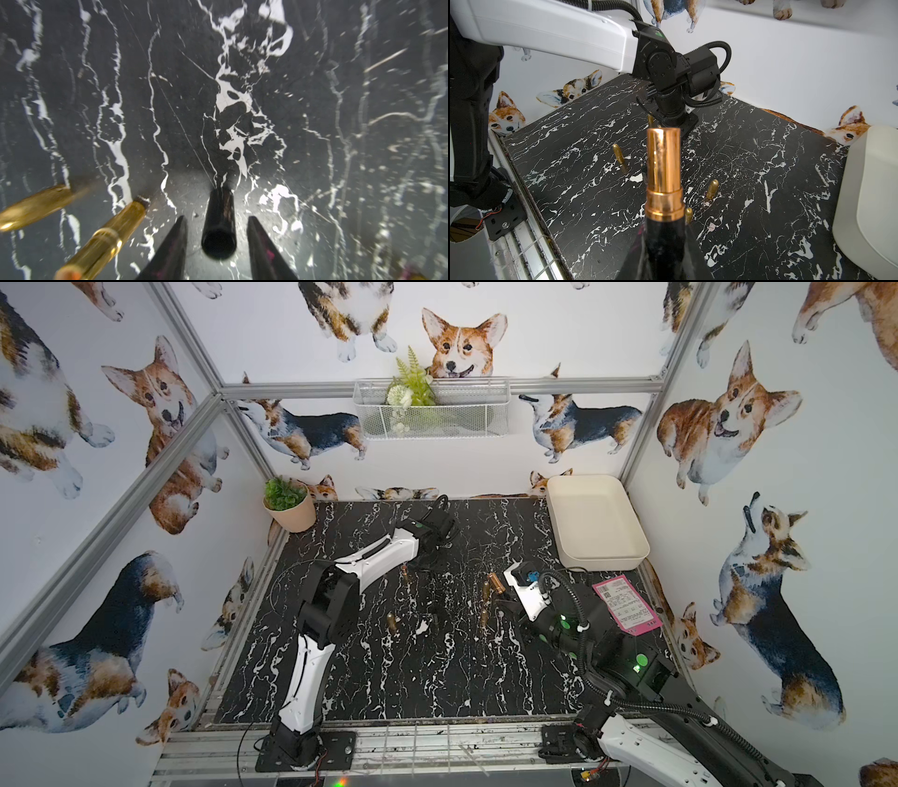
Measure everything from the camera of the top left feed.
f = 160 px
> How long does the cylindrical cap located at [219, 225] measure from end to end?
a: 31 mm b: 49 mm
b
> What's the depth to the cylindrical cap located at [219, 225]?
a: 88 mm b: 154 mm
a
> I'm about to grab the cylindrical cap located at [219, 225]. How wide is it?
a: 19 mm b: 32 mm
a
